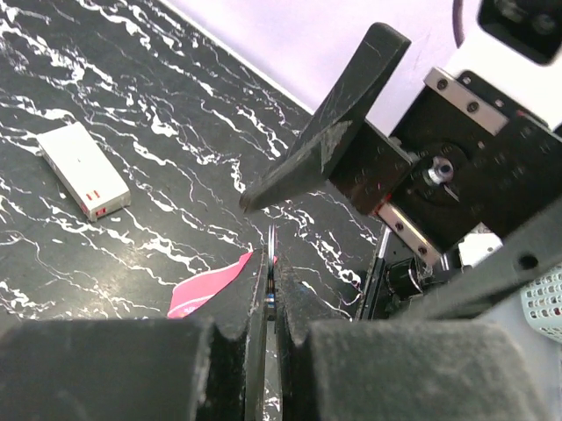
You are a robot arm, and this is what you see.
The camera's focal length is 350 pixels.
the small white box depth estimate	41.1 cm.
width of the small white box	5.7 cm.
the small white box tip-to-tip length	11.9 cm.
